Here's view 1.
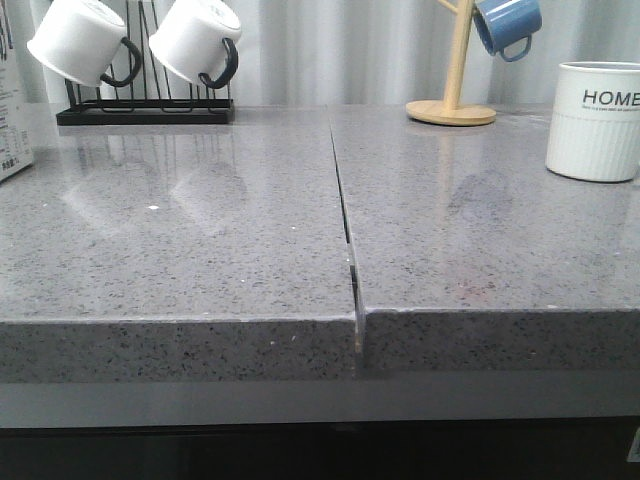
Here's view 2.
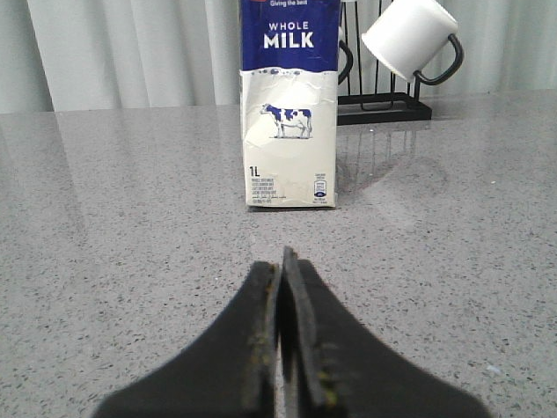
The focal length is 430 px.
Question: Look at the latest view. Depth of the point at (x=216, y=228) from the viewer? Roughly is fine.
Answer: 34 cm or so.

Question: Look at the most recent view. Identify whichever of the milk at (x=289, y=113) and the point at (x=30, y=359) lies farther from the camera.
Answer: The milk at (x=289, y=113) sits farther back.

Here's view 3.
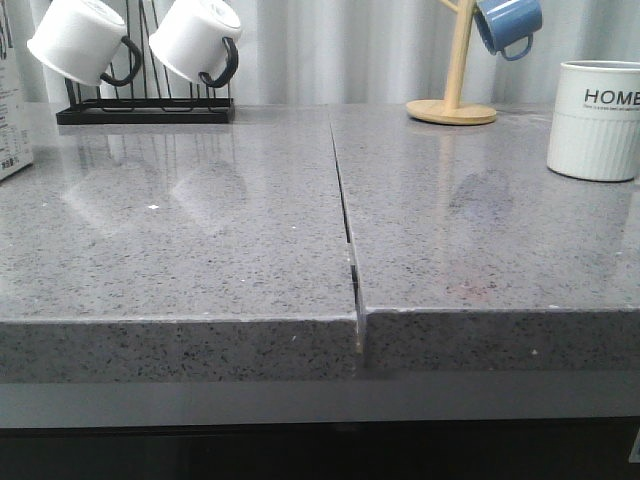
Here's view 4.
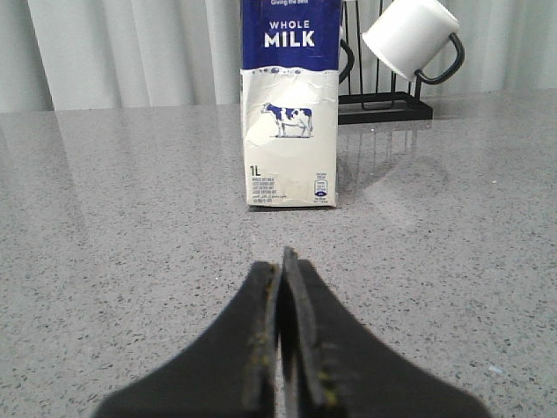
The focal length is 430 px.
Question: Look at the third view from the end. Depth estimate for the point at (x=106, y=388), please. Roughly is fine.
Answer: It's about 20 cm away.

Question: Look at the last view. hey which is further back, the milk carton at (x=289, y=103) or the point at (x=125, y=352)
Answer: That's the milk carton at (x=289, y=103).

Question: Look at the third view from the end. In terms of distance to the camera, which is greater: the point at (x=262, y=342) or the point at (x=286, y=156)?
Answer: The point at (x=286, y=156), by depth.

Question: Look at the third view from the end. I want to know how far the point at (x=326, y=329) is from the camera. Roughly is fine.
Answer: I'd say 8 cm.

